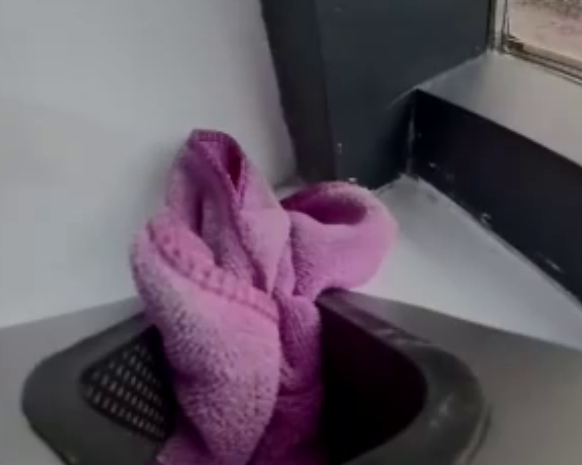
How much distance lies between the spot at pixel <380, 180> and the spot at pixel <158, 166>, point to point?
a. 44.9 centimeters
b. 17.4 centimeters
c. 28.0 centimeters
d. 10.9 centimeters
d
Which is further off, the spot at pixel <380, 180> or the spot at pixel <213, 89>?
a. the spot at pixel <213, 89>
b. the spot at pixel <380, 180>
b
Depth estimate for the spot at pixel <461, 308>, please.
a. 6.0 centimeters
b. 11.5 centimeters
b
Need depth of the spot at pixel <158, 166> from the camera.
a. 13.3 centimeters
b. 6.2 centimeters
a
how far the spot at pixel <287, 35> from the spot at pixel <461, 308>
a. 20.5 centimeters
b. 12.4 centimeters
b
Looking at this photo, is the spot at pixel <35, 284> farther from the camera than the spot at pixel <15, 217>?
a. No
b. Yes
b
